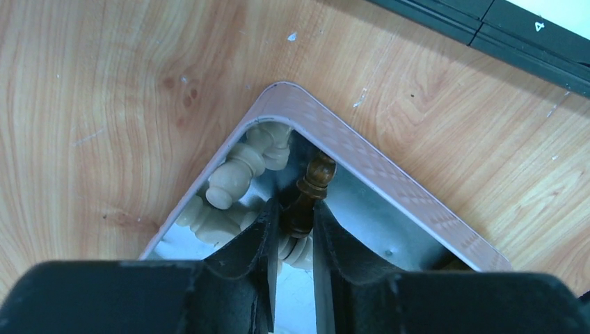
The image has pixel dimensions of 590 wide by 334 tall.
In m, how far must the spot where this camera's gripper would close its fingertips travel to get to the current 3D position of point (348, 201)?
0.026

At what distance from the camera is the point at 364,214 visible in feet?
0.513

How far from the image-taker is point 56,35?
12.4cm

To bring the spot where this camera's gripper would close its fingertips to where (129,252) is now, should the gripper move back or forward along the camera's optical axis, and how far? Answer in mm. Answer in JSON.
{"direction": "forward", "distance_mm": 41}

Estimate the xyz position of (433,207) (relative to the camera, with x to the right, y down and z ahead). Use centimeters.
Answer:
(6.0, 1.7, 13.6)

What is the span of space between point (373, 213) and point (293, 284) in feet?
0.254

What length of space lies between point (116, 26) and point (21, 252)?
0.557 ft

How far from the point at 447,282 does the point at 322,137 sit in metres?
0.067

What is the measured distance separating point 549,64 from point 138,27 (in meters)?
0.155

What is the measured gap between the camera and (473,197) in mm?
160

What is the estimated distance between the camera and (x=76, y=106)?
0.141 meters

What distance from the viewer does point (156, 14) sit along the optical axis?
0.119 meters

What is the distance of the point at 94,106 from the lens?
140 millimetres

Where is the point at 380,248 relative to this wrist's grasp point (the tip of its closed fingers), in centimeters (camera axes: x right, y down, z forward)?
(4.6, 2.6, 1.7)

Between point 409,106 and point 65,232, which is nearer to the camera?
point 409,106

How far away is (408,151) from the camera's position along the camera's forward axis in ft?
0.481

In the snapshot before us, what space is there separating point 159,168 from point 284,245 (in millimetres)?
77

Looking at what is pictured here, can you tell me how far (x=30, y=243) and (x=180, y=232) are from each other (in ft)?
0.344

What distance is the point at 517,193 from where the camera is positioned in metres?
0.157

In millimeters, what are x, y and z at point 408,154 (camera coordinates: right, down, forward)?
(53, -8, 148)

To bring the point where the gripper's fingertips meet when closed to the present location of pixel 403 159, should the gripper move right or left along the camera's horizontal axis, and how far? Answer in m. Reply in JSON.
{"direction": "right", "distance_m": 0.052}

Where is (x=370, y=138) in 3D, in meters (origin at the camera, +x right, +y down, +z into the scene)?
(0.033, -0.015, 0.144)

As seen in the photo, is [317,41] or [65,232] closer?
[317,41]

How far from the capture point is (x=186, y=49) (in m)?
0.126

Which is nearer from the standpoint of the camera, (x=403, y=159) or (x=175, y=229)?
(x=403, y=159)

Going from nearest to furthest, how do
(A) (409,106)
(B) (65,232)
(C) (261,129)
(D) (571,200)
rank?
(C) (261,129) → (A) (409,106) → (D) (571,200) → (B) (65,232)

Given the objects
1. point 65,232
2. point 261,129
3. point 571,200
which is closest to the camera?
point 261,129
